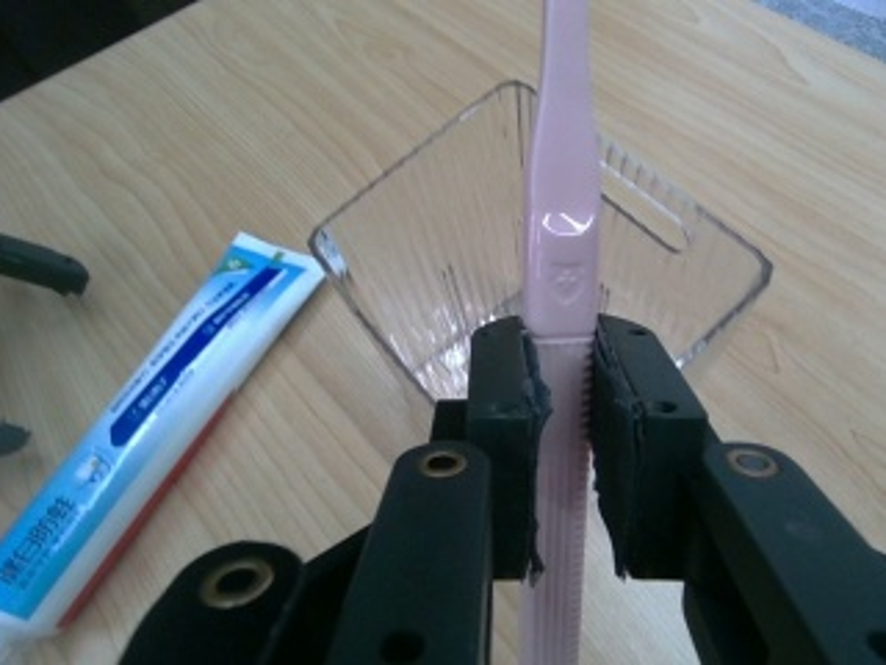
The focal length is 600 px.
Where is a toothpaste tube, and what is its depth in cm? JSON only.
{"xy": [23, 594], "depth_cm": 21.3}
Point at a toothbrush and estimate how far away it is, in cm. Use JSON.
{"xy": [560, 256], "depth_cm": 8.6}
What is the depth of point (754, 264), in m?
0.160
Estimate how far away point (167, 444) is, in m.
0.250
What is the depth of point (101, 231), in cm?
34.3
